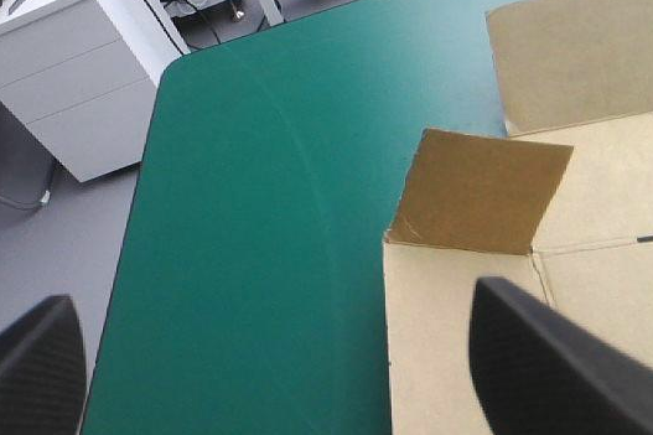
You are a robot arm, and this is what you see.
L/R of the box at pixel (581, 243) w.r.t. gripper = right
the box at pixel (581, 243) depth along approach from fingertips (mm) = 256
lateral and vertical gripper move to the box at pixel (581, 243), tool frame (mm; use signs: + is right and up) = [205, -115]
